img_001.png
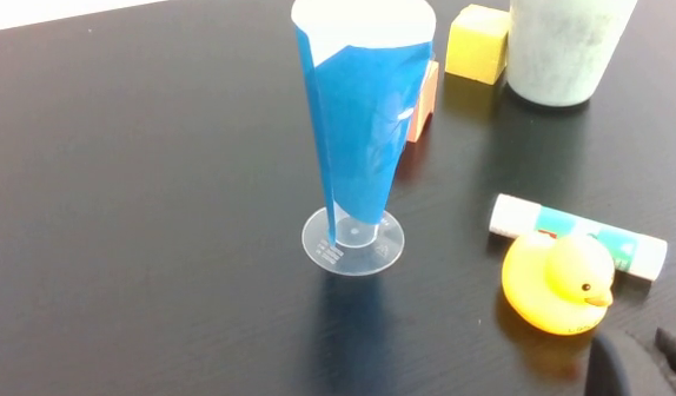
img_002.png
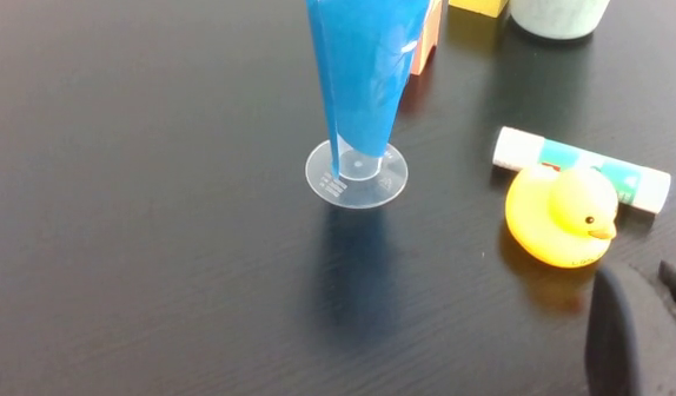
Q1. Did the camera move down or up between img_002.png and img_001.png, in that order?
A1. up

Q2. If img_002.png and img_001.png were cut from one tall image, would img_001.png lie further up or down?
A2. up

